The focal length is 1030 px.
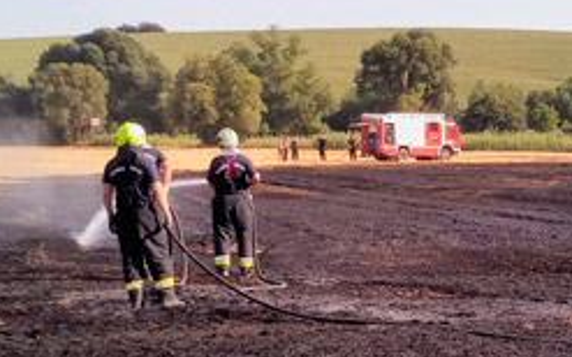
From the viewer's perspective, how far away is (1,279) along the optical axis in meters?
13.2

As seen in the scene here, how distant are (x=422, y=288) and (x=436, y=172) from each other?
96.1 ft

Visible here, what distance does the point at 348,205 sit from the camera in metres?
26.1

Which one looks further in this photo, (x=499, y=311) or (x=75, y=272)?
(x=75, y=272)

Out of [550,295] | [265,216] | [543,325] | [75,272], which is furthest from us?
[265,216]

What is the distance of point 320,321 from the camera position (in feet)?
33.1

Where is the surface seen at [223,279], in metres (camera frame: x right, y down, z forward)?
(-0.75, 1.21, 12.25)

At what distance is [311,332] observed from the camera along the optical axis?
9.54 metres

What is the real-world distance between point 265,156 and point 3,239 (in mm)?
42832

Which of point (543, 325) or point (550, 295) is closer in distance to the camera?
point (543, 325)

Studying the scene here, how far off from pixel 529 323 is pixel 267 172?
110 feet

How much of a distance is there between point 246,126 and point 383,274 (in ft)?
220

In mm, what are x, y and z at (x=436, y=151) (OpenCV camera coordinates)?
(7911, -1366, 54926)

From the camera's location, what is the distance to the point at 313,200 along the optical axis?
2769 cm

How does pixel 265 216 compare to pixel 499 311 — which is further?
pixel 265 216

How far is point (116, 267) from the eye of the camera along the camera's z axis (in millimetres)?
14345

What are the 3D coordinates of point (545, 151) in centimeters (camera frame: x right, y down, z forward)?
(1583, -157, 6399)

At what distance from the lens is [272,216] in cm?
2279

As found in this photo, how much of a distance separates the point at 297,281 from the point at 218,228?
1241mm

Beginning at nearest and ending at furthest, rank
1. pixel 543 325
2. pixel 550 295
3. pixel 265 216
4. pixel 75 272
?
1. pixel 543 325
2. pixel 550 295
3. pixel 75 272
4. pixel 265 216

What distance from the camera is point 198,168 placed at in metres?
47.8

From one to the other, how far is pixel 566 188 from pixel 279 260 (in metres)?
17.4

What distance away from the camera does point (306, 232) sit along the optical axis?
19337 millimetres
